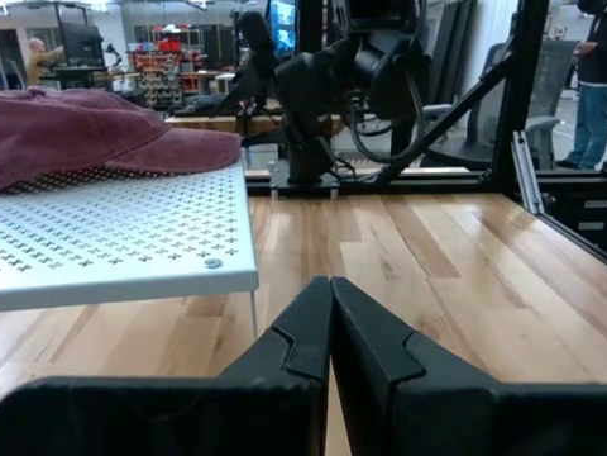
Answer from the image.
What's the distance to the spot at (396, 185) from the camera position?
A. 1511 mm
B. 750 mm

B. 750 mm

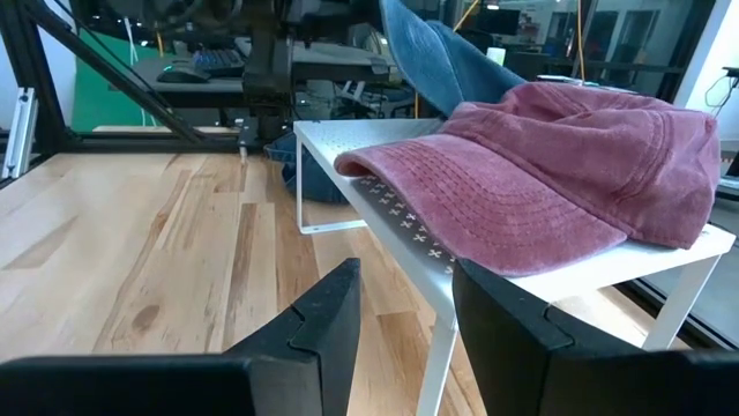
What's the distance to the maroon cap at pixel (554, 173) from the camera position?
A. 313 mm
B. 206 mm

B. 206 mm

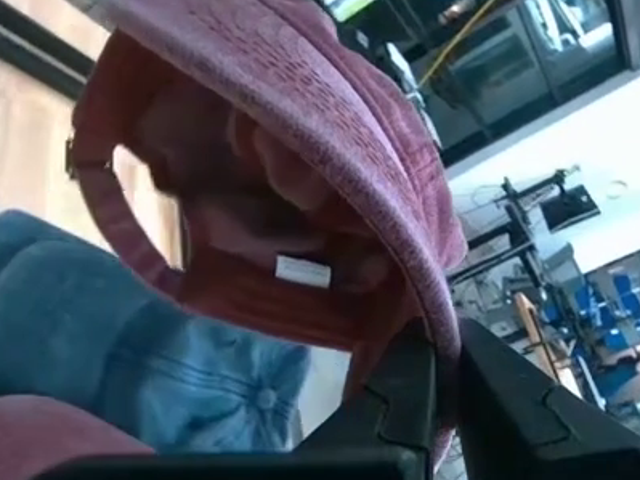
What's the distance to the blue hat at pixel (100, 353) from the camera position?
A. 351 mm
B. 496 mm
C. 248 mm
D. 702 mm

A. 351 mm

